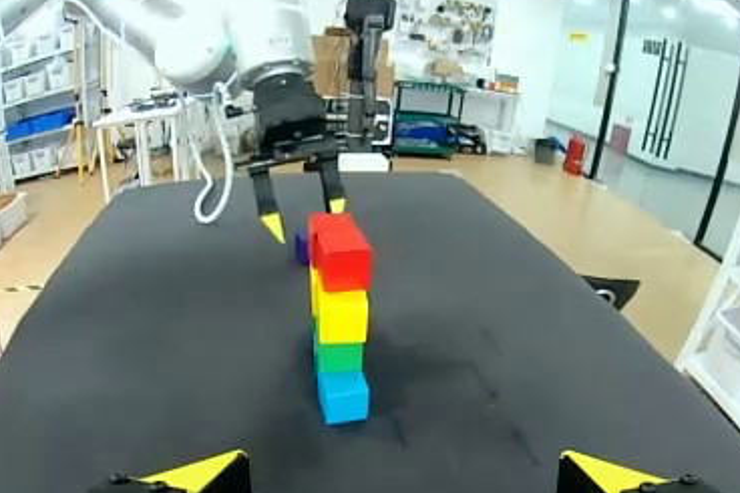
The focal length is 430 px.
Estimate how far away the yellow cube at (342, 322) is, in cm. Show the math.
Physical size ≈ 3.3 cm
Edge pixels: (342, 292), (342, 343)
Size in pixels = 343 − 292 = 51 px
Depth = focal length × physical size / size in pixels = 430 × 3.3 / 51 = 27.8 cm
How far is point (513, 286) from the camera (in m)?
0.484
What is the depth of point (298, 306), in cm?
40.1
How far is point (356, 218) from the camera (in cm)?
59.9
